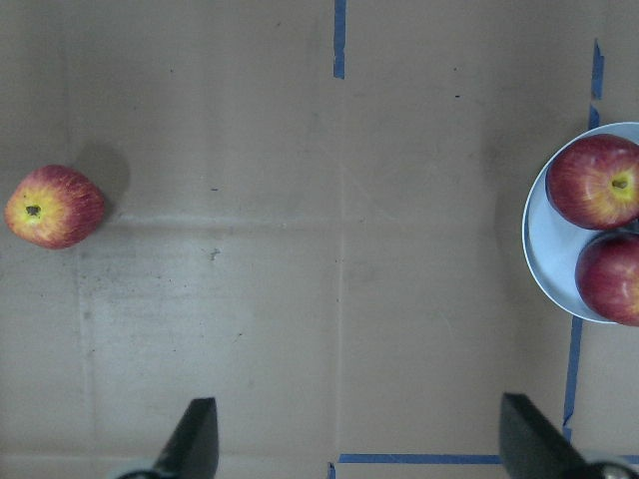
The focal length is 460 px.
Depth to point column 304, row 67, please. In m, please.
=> 0.416
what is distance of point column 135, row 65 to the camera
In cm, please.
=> 41.6
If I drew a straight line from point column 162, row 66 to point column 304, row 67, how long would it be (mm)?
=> 128
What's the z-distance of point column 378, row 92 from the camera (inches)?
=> 16.5
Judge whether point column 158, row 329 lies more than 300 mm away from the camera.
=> yes
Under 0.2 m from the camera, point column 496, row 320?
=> no
